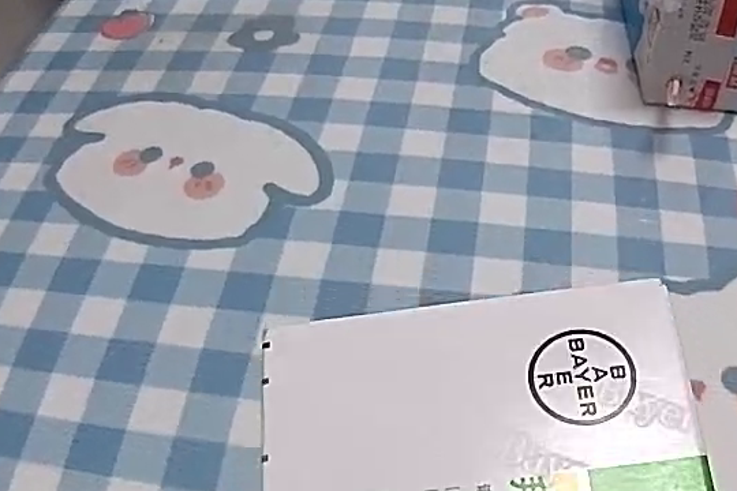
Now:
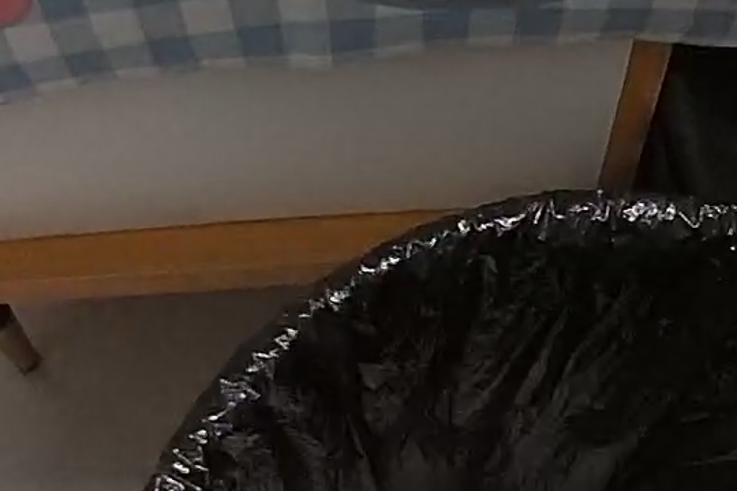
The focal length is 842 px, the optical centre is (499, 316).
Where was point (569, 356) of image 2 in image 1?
out of view
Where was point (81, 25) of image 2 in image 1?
out of view
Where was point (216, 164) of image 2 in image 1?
out of view
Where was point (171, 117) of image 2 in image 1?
out of view
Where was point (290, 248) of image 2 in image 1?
out of view
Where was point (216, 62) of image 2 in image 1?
out of view
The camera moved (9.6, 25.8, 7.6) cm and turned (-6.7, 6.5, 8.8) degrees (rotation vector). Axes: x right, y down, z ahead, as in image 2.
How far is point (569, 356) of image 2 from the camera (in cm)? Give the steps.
Match in image 1: out of view, so can't triangulate
Depth by eye ≈ 30.4 cm
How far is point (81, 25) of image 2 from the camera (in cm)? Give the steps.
Match in image 1: out of view, so can't triangulate
Depth by eye ≈ 22.9 cm
